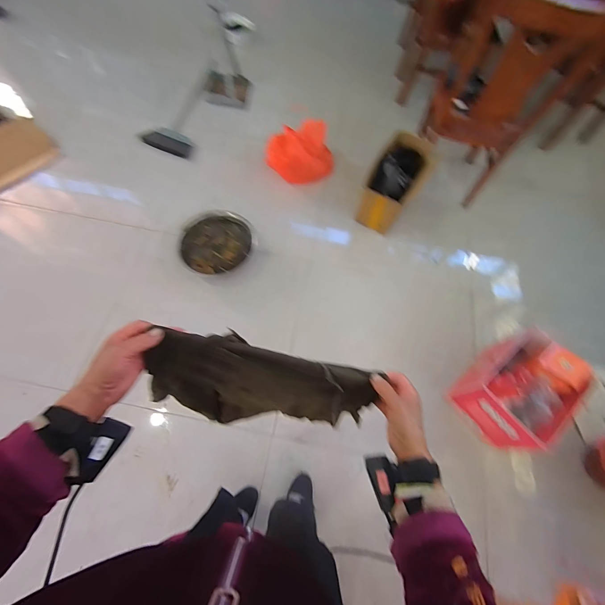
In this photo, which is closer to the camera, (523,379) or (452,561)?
(452,561)

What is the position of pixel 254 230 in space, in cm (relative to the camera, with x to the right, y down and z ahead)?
(-22.5, -33.5, 141.0)

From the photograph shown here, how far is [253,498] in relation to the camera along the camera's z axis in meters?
1.061

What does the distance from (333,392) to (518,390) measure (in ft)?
2.903

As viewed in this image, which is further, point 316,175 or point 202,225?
point 316,175

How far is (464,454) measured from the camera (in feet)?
3.905

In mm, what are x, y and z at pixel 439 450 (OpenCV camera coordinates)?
(576, 623, 1280)

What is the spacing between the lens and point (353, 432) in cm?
116.3

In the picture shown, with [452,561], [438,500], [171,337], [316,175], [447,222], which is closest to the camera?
[452,561]

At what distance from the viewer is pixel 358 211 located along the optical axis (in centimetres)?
152.0

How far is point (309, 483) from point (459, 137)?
160.8 centimetres

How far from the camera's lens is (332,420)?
67.7 cm

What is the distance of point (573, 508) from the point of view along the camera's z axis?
1119 millimetres

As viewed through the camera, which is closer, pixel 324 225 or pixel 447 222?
pixel 324 225

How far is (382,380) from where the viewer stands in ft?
1.532

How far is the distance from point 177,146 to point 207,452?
1831mm

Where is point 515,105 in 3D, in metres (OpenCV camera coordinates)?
(0.895, -0.827, 1.273)

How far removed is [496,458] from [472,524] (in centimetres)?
26.0

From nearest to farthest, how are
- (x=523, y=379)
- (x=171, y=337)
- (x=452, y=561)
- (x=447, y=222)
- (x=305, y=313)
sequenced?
(x=452, y=561) → (x=171, y=337) → (x=523, y=379) → (x=305, y=313) → (x=447, y=222)

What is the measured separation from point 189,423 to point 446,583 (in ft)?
3.532

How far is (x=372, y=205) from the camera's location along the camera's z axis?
147.6cm

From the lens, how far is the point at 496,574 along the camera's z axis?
3.298 ft

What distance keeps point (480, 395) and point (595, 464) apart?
53.7 centimetres
